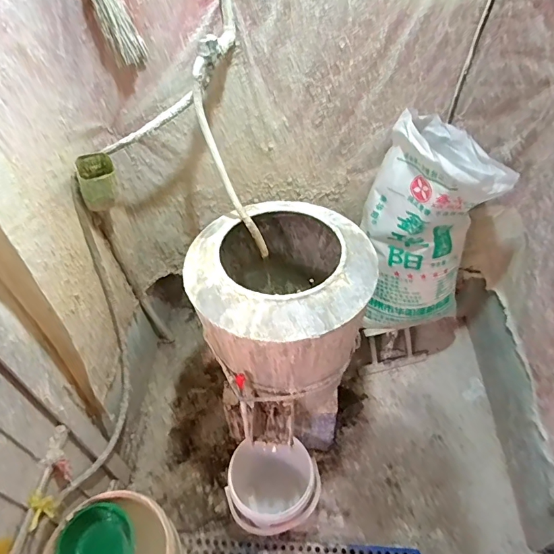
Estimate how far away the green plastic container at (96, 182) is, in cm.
113.9
